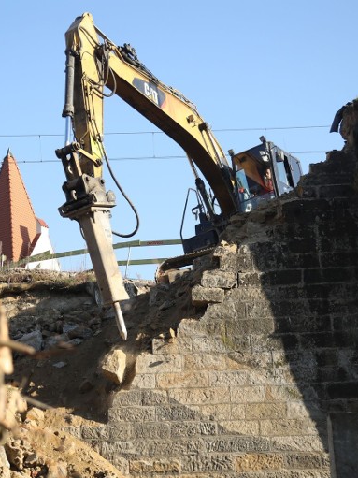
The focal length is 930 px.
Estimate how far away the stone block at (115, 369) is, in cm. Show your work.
Edges: (117, 348), (117, 385)
Real size ~ 40.4 cm
Size in pixels = 385 - 348 = 37 px
Depth = focal length * real size / size in pixels = 930 * 40.4 / 37 = 1015.5 cm
